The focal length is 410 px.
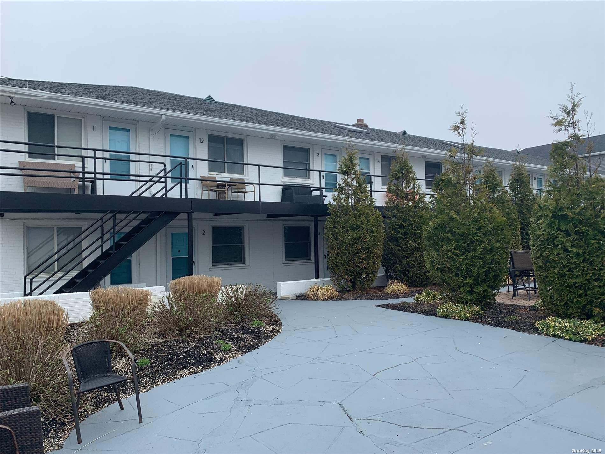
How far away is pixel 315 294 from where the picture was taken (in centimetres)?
1202

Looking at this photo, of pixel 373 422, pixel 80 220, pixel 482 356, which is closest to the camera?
pixel 373 422

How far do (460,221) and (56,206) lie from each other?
8.99 meters

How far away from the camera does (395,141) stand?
1781cm

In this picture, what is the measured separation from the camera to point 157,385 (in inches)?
206

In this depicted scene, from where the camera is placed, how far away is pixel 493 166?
1759 centimetres

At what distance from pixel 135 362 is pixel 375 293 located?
823 cm

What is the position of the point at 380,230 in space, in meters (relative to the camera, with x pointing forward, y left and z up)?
(12.40, -2.37, -0.12)

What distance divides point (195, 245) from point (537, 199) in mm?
9865

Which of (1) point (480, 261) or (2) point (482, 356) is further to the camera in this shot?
(1) point (480, 261)

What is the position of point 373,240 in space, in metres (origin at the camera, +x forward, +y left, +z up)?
(12.23, -2.14, -0.39)

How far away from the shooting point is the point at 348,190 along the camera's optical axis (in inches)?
496

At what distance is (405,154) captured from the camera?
13883 millimetres

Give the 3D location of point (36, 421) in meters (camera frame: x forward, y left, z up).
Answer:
(3.06, 2.00, -1.46)

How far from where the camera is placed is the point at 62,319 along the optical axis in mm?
4953

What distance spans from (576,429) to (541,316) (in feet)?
17.4

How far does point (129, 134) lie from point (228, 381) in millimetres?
9337

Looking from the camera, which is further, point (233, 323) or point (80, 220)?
point (80, 220)

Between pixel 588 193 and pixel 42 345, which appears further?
pixel 588 193

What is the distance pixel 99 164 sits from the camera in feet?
38.1

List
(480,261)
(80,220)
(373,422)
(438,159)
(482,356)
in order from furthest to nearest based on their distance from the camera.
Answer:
1. (438,159)
2. (80,220)
3. (480,261)
4. (482,356)
5. (373,422)

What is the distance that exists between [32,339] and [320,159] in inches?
486

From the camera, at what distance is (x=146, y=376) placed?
5461 mm
